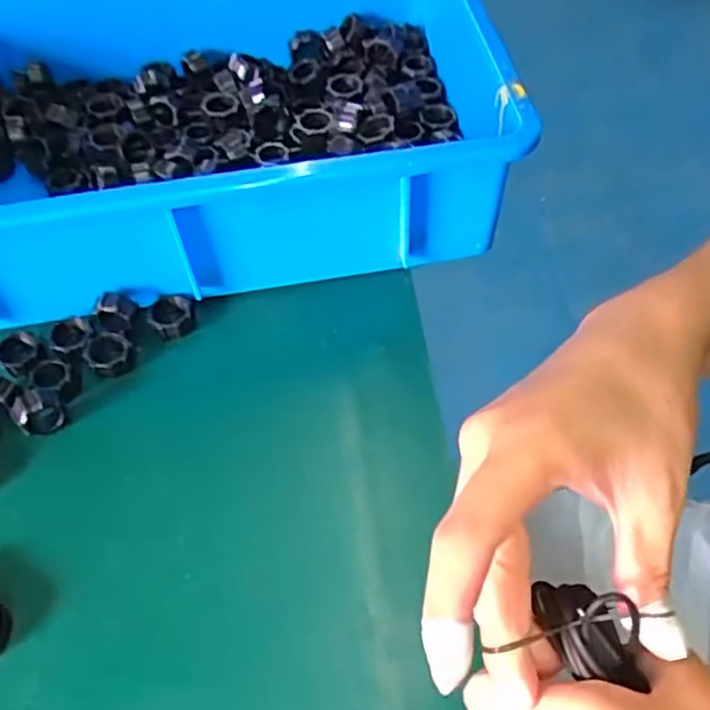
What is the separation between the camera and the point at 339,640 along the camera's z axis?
316 millimetres

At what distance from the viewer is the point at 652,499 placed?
0.22 metres

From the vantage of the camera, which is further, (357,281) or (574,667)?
(357,281)

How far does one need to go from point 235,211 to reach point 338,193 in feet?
0.19

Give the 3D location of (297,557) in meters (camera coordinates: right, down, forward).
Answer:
(-0.029, 0.104, 0.347)

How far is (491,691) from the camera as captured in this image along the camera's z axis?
0.759ft

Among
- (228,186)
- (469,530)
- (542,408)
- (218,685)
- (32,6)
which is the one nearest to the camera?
(469,530)

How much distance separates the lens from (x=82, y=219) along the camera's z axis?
0.38 m

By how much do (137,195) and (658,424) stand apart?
280 millimetres

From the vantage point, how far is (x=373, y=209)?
1.378 feet

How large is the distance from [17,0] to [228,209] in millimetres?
287

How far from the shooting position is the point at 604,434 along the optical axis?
216 millimetres

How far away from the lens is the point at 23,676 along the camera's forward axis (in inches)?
12.43

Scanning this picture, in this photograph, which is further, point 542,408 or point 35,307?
point 35,307

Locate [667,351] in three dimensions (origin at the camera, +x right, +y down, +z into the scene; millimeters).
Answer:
(108, 0, 241)

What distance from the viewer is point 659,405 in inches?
8.87

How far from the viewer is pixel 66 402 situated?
413mm

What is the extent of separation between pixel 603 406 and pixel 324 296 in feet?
0.90

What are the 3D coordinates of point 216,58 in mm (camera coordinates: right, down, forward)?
(-107, -224, 586)

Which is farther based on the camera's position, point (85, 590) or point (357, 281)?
point (357, 281)

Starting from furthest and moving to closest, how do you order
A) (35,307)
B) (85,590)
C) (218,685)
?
1. (35,307)
2. (85,590)
3. (218,685)

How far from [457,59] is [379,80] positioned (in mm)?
135

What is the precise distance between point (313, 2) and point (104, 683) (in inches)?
20.21
